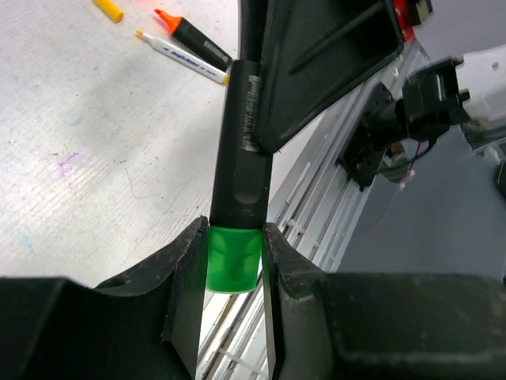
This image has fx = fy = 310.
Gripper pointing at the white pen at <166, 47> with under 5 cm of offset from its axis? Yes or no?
no

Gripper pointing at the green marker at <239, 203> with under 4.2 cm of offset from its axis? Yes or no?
yes

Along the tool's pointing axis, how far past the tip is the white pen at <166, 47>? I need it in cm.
roughly 25.7 cm

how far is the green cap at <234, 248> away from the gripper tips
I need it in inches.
roughly 0.5 in

